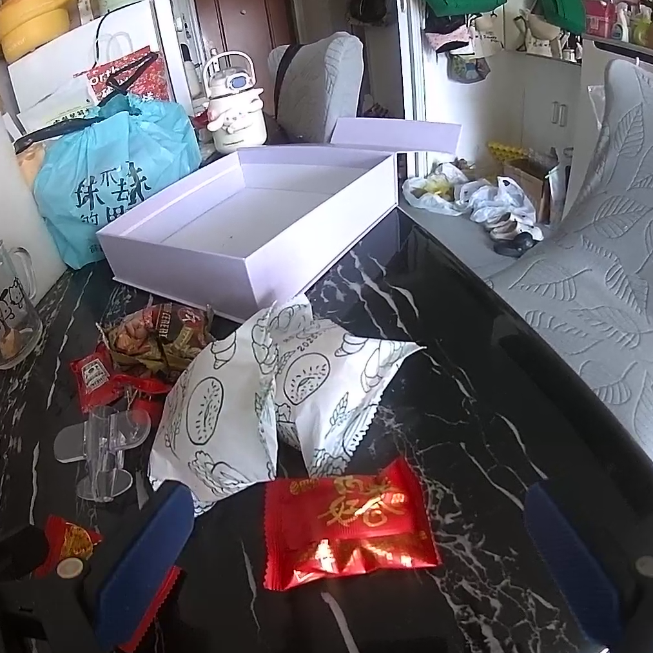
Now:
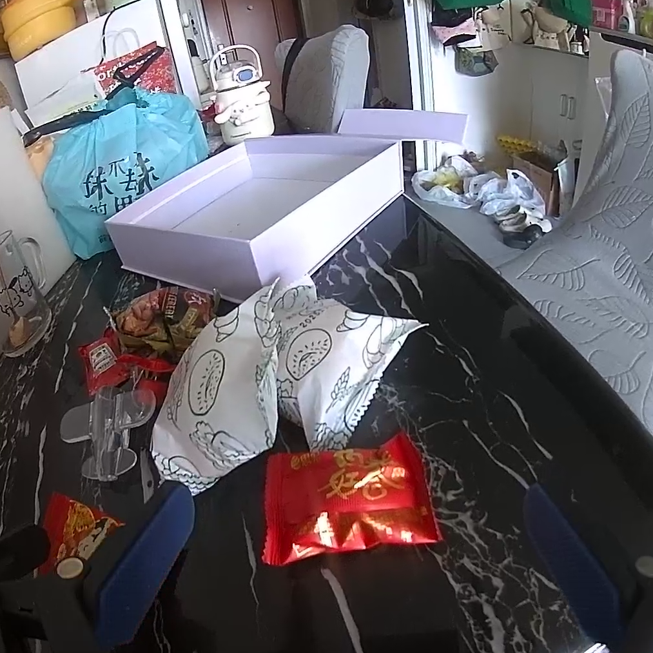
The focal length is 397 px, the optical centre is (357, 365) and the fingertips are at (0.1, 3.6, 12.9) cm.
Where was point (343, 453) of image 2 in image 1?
[342, 480]
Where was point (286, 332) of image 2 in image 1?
[283, 356]
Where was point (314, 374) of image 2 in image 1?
[312, 400]
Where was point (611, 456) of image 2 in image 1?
[606, 471]
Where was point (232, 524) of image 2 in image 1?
[232, 548]
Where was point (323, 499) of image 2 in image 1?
[323, 525]
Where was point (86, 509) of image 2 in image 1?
[82, 532]
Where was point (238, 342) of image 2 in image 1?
[236, 369]
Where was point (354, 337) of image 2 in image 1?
[353, 362]
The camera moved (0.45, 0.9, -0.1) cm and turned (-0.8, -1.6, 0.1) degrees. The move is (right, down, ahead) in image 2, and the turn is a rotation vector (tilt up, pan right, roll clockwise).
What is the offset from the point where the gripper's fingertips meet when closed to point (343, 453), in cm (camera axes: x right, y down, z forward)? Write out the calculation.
Match in image 1: (342, 480)
Lens distortion: small
Without the rotation = (342, 480) rotated by (0.8, 1.6, -0.1) degrees = (353, 474)
Disparity in y = 474 - 453 = 21 px
Pixels from centre = 474 - 365 = 109 px
Depth = (focal length × move down - pixels from centre × move ahead) / disparity = (397 × 0.9 - 109 × (-0.1)) / 21 = (357.3 - (-10.9)) / 21 = 368.2 / 21 = 17.5 cm
Right of the camera = (x - centre x) × depth / focal length = (343 - 357) × 17.5 / 397 = -0.6 cm
Down from the camera = (y - centre y) × depth / focal length = (453 - 365) × 17.5 / 397 = 3.9 cm
From the fingertips = (right, down, depth) - fingertips = (-0.6, 3.9, 17.5) - (0.1, 3.6, 12.9) = (-0.7, 0.3, 4.6) cm
Would closing now pinch that exact spot? no
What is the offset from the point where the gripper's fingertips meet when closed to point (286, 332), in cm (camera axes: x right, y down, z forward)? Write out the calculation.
Match in image 1: (283, 356)
Lens distortion: small
Without the rotation = (283, 356) rotated by (0.8, 1.6, -0.1) degrees = (294, 351)
Disparity in y = 351 - 332 = 19 px
Pixels from centre = 351 - 365 = -14 px
Depth = (focal length × move down - pixels from centre × move ahead) / disparity = (397 × 0.9 - (-14) × (-0.1)) / 19 = (357.3 - 1.4) / 19 = 355.9 / 19 = 18.7 cm
Right of the camera = (x - centre x) × depth / focal length = (286 - 357) × 18.7 / 397 = -3.3 cm
Down from the camera = (y - centre y) × depth / focal length = (332 - 365) × 18.7 / 397 = -1.6 cm
From the fingertips = (right, down, depth) - fingertips = (-3.3, -1.6, 18.7) - (0.1, 3.6, 12.9) = (-3.4, -5.2, 5.8) cm
Would closing now pinch that exact spot? no
